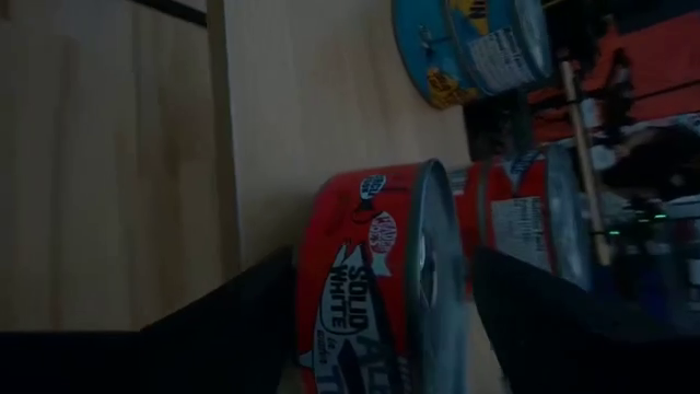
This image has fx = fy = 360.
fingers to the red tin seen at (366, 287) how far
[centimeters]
2.6
